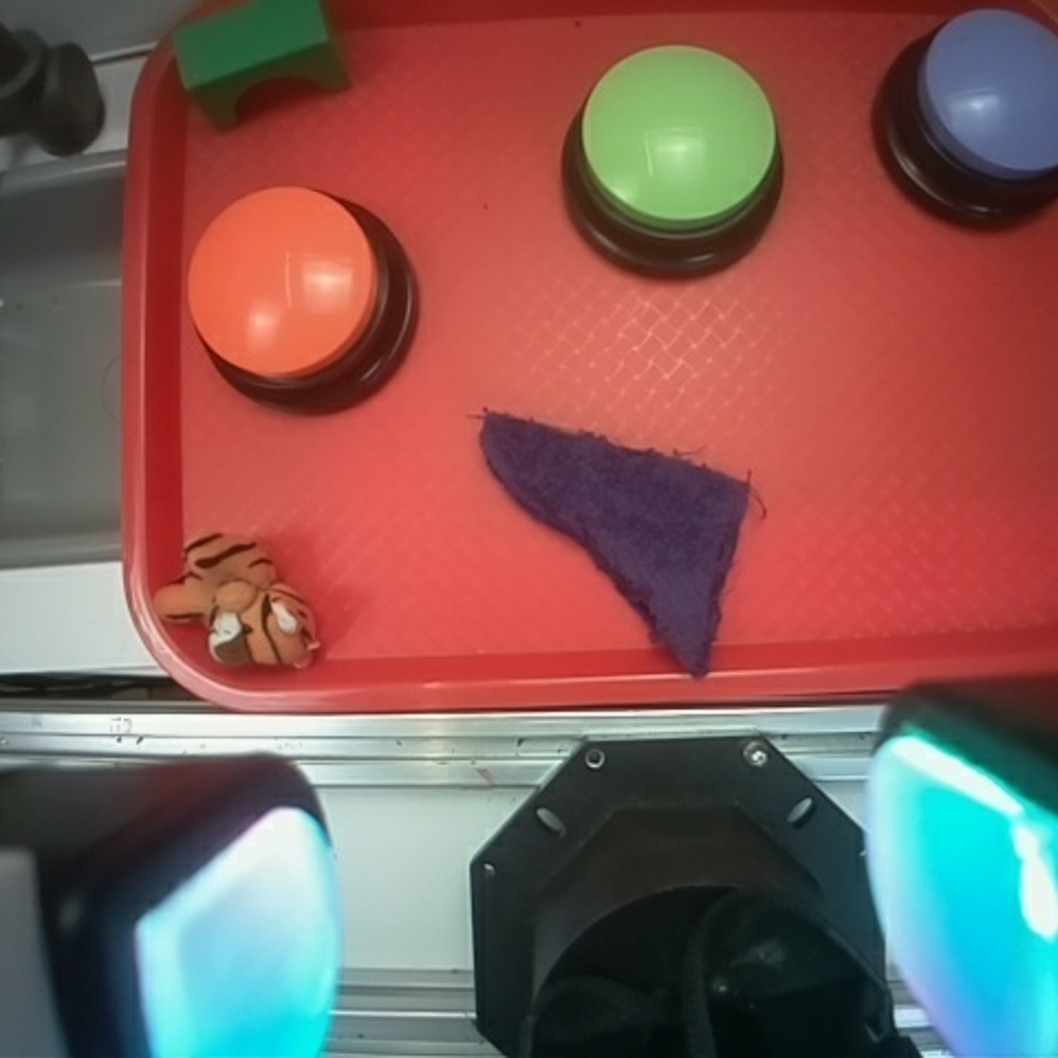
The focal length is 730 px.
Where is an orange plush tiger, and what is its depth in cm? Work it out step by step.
Location: (241, 602)
Edges: (186, 565), (311, 658)
Size in pixels = √((311 - 186)² + (658 - 565)²) = 156 px
Actual size ≈ 5.7 cm
Depth = focal length · actual size / size in pixels = 730 · 5.7 / 156 = 26.7 cm
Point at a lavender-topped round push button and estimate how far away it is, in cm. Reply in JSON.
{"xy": [1006, 93], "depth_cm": 26.3}
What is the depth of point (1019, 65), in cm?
26.2
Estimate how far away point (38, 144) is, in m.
0.30
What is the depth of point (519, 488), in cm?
28.8
